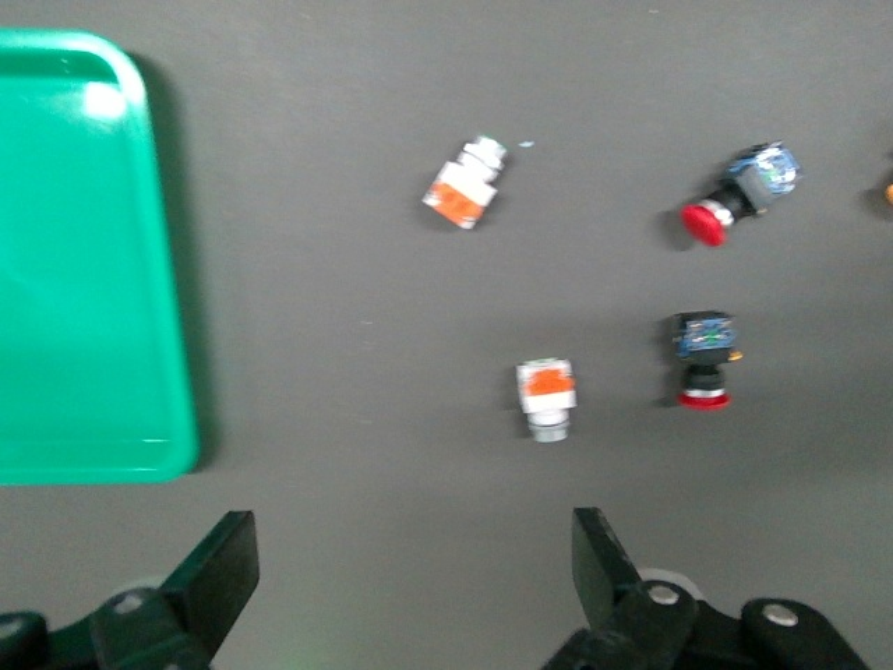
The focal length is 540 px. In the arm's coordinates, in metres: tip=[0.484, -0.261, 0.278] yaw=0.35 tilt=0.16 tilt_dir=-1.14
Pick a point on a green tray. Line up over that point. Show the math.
Green tray: pixel (84, 250)
Spot straight below the gripper: (432, 332)
Gap right in the image ~ -0.266 m
Gap up in the image ~ 0.074 m
Image right, in the arm's axes = (cos(yaw), sin(yaw)) = (cos(0.35), sin(0.35)) = (0.939, 0.343)
Image up, in the arm's axes = (-sin(yaw), cos(yaw)) = (-0.343, 0.939)
Move = gap right * image right + gap up * image up = -0.266 * (0.939, 0.343) + 0.074 * (-0.343, 0.939) = (-0.275, -0.022) m
New position = tip + move = (0.484, -0.261) + (-0.275, -0.022) = (0.209, -0.283) m
Distance to move = sqrt((-0.275)**2 + (-0.022)**2) = 0.276 m
Lined up to begin with (within 0.02 m)? 0.276 >= 0.02, so no
